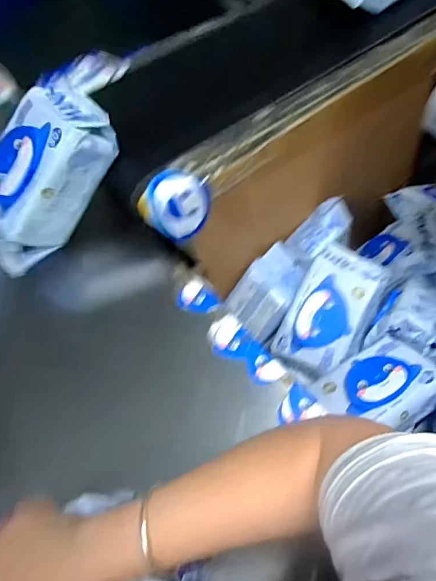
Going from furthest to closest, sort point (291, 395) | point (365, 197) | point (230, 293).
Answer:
1. point (365, 197)
2. point (230, 293)
3. point (291, 395)

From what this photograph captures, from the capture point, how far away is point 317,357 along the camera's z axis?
58.6 centimetres

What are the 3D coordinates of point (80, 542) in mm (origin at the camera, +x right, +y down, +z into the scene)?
(-90, 175, 313)

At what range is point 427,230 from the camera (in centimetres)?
70.9

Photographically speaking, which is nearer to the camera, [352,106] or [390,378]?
[390,378]

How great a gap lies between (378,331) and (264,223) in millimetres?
251

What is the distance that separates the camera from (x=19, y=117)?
56.0 centimetres

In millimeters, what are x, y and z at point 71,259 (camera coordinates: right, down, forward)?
(-210, -45, 704)

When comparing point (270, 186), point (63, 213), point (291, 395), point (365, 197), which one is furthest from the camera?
point (365, 197)

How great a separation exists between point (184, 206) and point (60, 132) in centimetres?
15.1

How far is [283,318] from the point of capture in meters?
0.649

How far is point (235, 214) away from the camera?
0.641 meters

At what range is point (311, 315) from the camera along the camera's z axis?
0.602m

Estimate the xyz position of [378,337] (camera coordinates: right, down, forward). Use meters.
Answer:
(0.243, 0.070, 0.591)

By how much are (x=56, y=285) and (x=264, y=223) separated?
12.71 inches

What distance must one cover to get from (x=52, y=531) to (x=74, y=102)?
1.500 feet

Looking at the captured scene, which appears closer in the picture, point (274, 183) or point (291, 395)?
point (291, 395)

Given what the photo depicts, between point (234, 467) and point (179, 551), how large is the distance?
6.6cm

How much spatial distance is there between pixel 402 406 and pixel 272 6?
0.643 meters

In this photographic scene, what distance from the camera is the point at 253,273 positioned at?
696 millimetres

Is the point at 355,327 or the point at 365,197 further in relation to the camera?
the point at 365,197

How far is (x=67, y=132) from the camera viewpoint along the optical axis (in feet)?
1.683

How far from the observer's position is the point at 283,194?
667 millimetres
